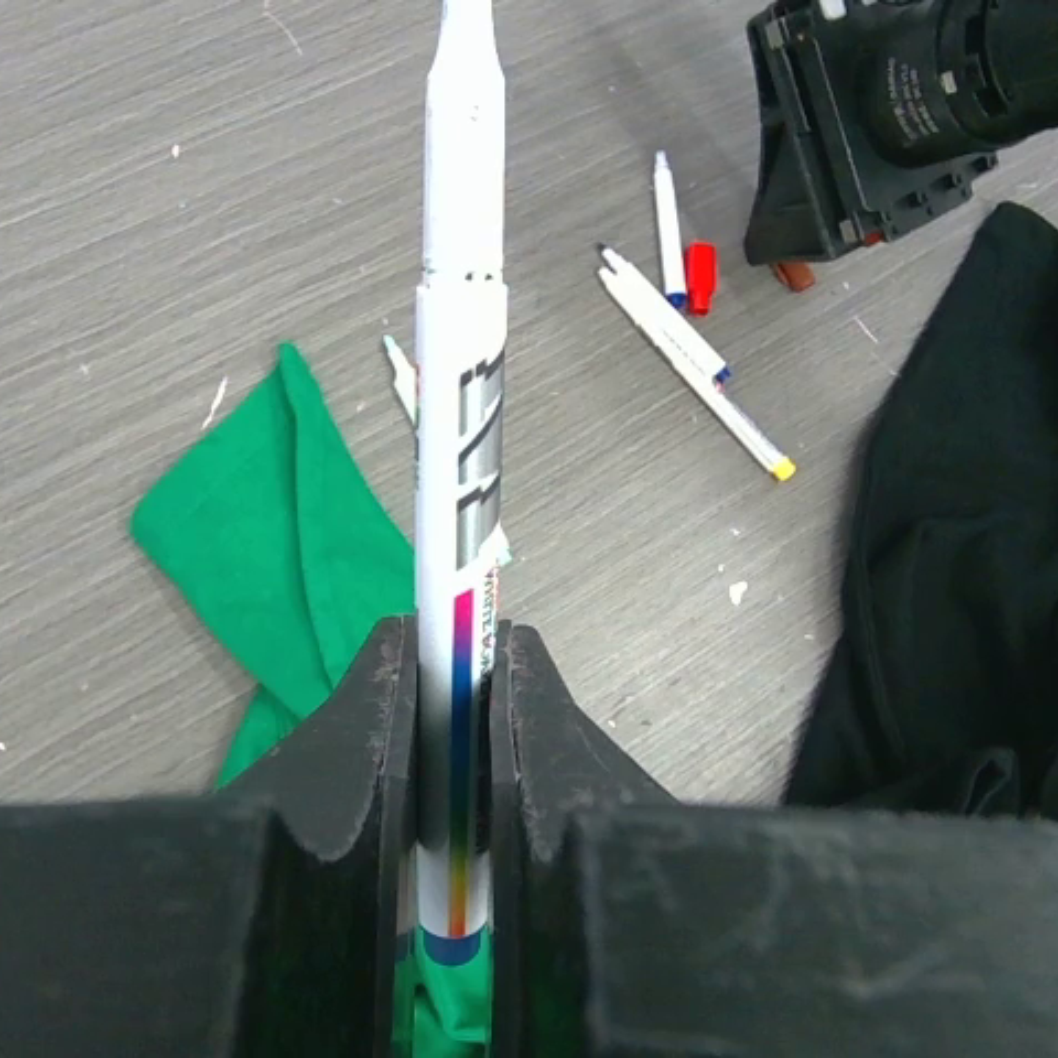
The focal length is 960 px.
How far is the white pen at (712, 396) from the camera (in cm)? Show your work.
Actual size ≈ 12.6 cm
Opposite edges: (599, 277), (789, 477)
Size in the image = sqrt((789 - 599)^2 + (477 - 277)^2) = 276 px
Depth = focal length * actual size / size in the image = 960 * 12.6 / 276 = 43.8 cm
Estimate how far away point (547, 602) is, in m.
0.404
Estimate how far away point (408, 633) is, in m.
0.133
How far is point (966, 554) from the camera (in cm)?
42.0
